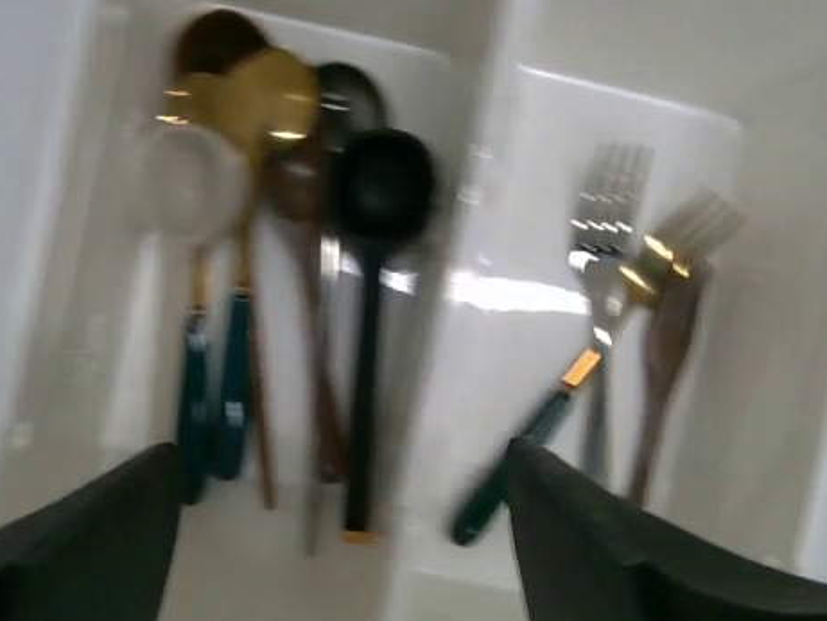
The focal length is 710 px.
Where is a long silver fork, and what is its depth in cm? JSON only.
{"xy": [609, 196], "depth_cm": 32.1}
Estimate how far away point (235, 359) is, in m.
0.30
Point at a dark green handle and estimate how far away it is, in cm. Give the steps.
Pixel: (234, 377)
Opposite edges: (226, 480), (246, 292)
Span in the image = sqrt((246 - 226)**2 + (480 - 292)**2) = 189 px
Real span ~ 8.1 cm
Distance = focal length * real span / span in the image = 710 * 8.1 / 189 = 30.4 cm
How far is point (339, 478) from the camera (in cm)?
30.9
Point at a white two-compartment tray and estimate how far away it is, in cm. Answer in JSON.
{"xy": [481, 31], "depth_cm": 24.9}
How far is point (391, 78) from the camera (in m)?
0.32
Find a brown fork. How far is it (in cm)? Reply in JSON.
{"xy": [677, 313], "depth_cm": 31.8}
